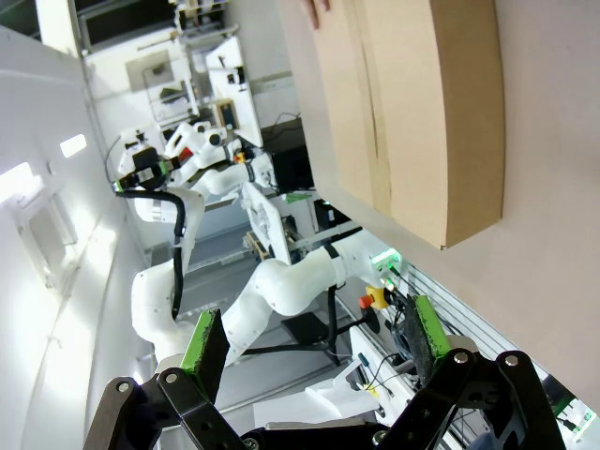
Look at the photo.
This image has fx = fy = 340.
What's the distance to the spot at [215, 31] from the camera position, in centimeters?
about 477.6 centimeters
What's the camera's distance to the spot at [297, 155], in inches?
about 75.0 inches
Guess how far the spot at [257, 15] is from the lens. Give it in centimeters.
about 333.4 centimeters
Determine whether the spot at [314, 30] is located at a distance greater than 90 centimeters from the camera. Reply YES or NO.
NO
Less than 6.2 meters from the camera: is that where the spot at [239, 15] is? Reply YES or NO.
YES
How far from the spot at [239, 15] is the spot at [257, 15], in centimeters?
about 82.0 centimeters
